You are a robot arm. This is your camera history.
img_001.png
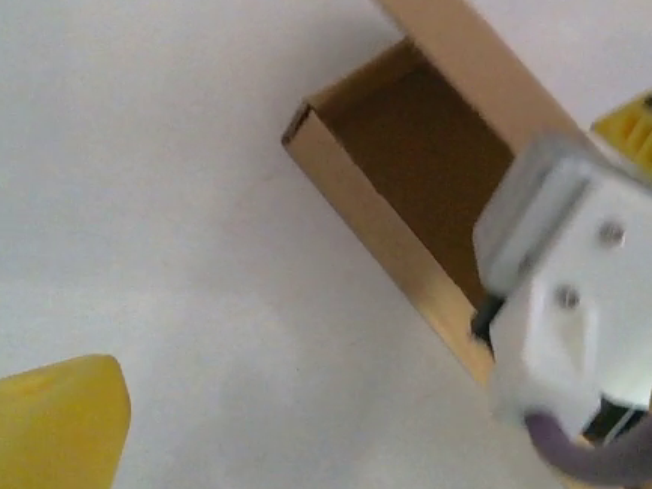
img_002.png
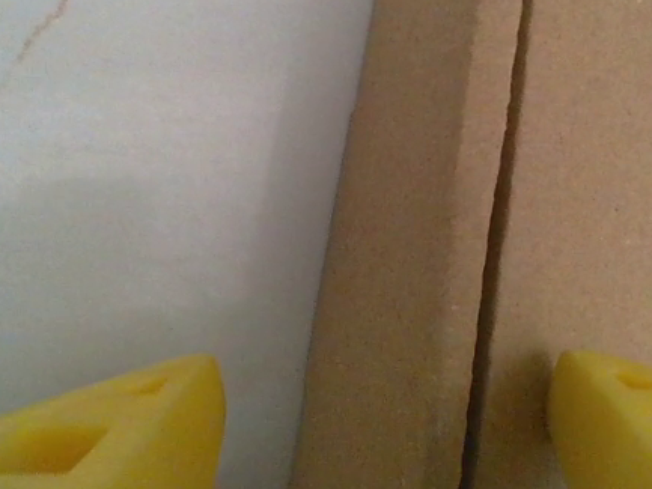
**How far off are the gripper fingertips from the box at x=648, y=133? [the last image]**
About 0.066m.

